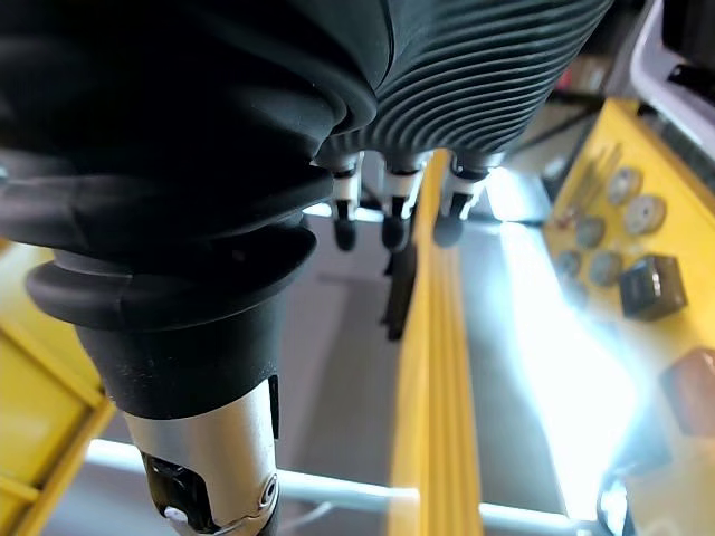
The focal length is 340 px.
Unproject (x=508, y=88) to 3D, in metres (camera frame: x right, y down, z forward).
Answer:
(0.043, -0.052, 0.090)

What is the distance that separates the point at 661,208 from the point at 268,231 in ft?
2.906

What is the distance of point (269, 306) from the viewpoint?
0.223 feet

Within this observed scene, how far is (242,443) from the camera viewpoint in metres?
0.079

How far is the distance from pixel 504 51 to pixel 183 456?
0.386ft

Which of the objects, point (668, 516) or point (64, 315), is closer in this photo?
point (64, 315)

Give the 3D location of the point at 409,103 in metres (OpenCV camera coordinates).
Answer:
(0.017, -0.050, 0.094)

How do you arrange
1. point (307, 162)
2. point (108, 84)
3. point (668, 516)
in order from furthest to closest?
point (668, 516)
point (307, 162)
point (108, 84)

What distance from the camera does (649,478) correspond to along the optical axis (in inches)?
23.81

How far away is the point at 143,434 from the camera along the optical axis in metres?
0.072

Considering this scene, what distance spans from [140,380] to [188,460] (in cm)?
2.2

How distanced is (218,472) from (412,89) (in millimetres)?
106

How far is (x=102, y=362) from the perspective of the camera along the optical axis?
0.064 m

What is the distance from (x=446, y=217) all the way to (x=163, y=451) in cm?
14.3

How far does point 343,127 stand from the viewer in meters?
0.081

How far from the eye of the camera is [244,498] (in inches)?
3.29

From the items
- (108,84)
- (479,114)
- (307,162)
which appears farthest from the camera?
(479,114)

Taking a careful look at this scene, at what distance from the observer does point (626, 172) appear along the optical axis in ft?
2.573

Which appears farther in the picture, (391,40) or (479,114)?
(479,114)

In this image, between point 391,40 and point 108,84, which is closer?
point 108,84

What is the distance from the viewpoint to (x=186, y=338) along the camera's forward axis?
0.199 feet

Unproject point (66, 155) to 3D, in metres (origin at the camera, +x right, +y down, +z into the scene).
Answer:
(-0.040, -0.018, 0.047)
